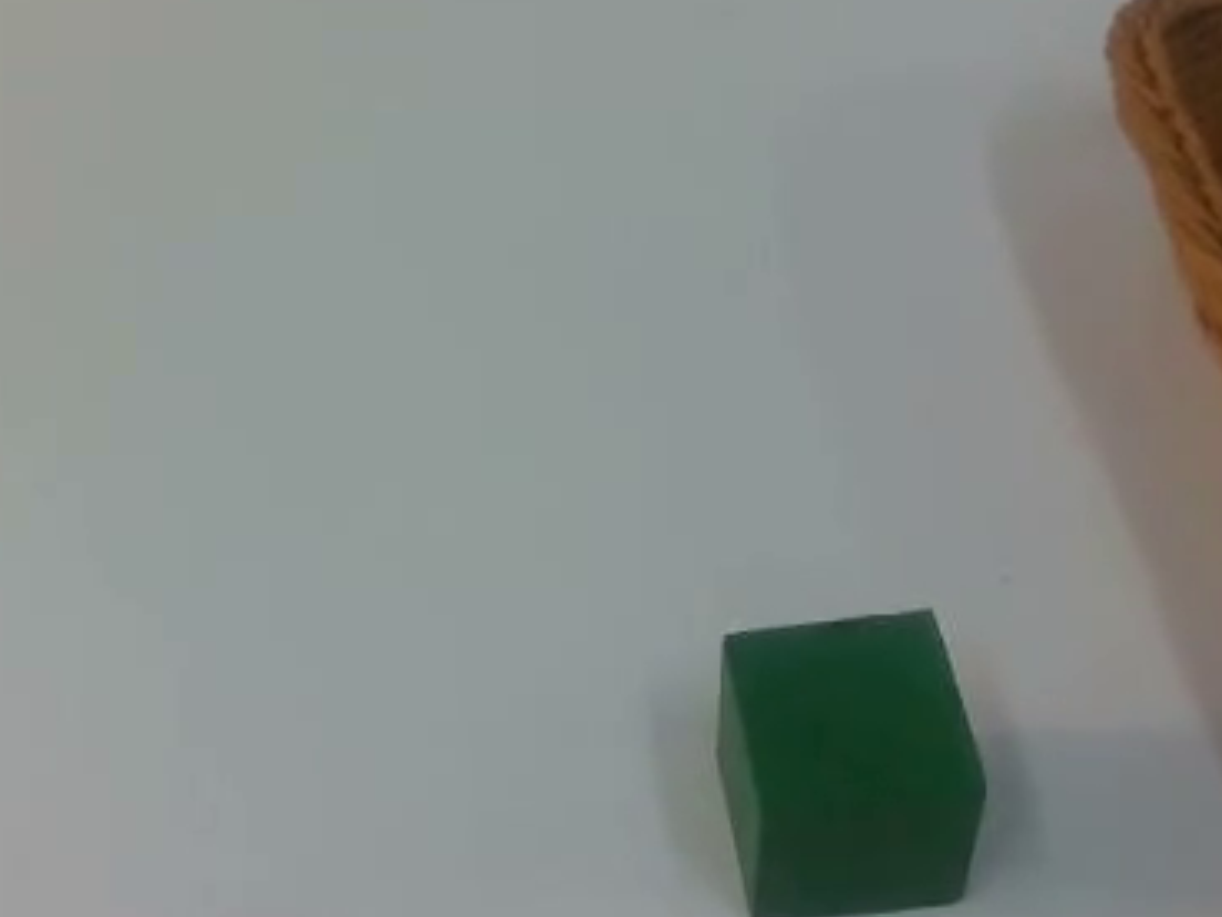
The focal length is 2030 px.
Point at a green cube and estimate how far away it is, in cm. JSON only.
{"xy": [841, 762], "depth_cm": 43.9}
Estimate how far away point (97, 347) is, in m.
0.618
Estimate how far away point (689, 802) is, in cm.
49.3
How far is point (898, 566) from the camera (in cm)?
53.4
